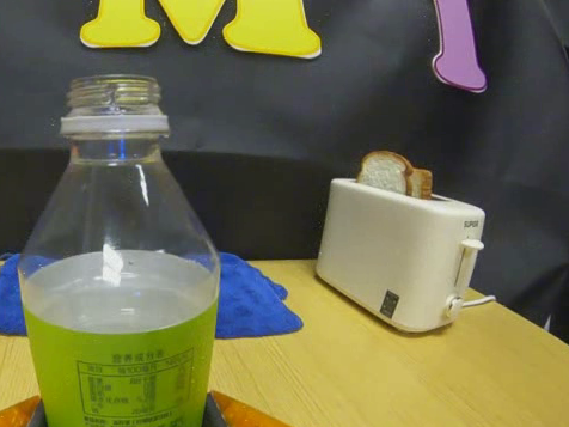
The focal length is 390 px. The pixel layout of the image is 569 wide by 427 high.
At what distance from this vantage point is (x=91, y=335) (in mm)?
72

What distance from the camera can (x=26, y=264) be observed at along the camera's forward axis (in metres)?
0.078

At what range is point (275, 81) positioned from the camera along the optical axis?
46.1 cm

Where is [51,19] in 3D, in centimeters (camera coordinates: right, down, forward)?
(-24.8, -28.4, 34.6)

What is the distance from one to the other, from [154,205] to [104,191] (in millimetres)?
13

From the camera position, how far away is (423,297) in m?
0.369

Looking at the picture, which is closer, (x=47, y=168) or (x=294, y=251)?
(x=47, y=168)

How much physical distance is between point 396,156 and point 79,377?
0.439 metres

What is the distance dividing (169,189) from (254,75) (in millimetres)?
402

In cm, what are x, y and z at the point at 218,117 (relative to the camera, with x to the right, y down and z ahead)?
(-7.3, -13.0, 44.1)

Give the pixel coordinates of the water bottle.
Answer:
(121, 335)

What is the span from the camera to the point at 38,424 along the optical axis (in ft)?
0.281

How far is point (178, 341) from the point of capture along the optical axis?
83mm

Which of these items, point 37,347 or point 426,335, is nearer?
point 37,347

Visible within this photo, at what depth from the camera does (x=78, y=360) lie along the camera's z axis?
2.84 inches

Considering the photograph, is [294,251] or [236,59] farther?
[294,251]

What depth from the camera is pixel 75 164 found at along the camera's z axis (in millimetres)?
84

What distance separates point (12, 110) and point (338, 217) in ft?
1.390
